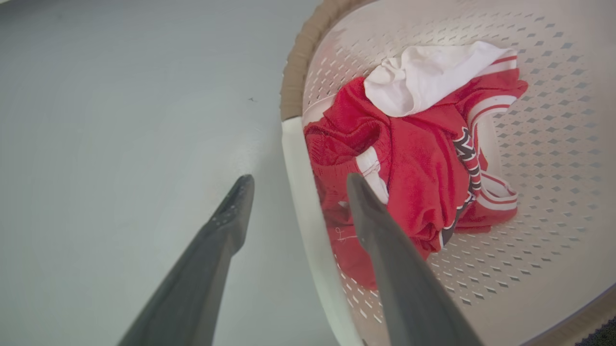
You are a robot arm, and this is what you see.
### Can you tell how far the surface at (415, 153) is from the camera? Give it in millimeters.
Looks like 193 mm.

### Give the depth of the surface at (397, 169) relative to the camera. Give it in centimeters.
19 cm.

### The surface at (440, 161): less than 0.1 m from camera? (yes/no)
No.

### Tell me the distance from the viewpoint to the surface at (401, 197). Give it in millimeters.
It's roughly 186 mm from the lens.

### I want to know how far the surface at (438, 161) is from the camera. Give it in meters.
Estimated at 0.19 m.

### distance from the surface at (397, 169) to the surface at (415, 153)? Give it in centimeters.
~2 cm

